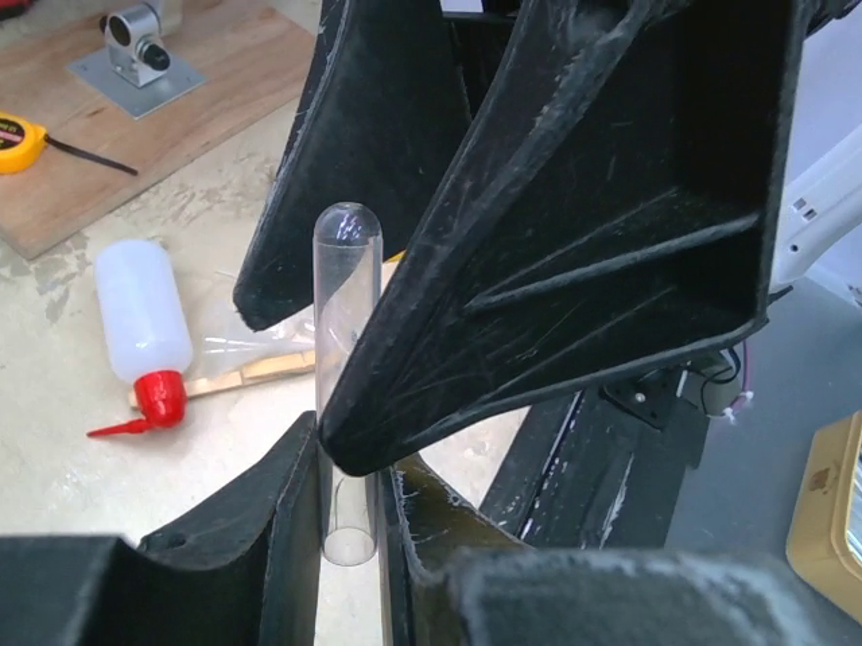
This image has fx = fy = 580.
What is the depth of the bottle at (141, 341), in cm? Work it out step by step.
Physical size ≈ 14.9 cm
Edges: (138, 433), (146, 241)
Size in pixels = √((146 − 138)² + (433 − 241)²) = 192 px
Depth = focal length × physical size ÷ size in pixels = 580 × 14.9 ÷ 192 = 45.0 cm
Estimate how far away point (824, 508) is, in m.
0.510
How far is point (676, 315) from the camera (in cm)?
10.7
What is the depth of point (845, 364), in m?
0.673
